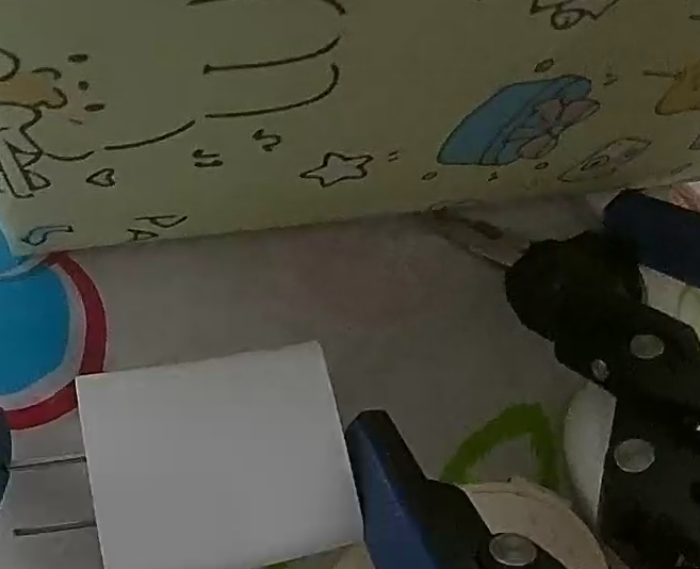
Distance, the white charger @ (220, 467) to the spot at (14, 488)? (Unit: metres)

0.049 m

Please compare the white charger @ (220, 467) and the spot at (596, 288) and say which is nearer to the camera.

The white charger @ (220, 467)

Which object has the greater depth, the spot at (448, 363) or the spot at (14, 488)?

The spot at (448, 363)

How far apart, point to point, are the spot at (395, 94) and the spot at (95, 22)? (Unit: metres)

0.047 m

Is the camera closer to the spot at (12, 155) than to the spot at (95, 22)?

No

Is the camera more than 0.2 m away from the spot at (395, 94)?

No

What's the z-distance of the spot at (285, 166) from the camera? (Unit: metres)

0.112 m

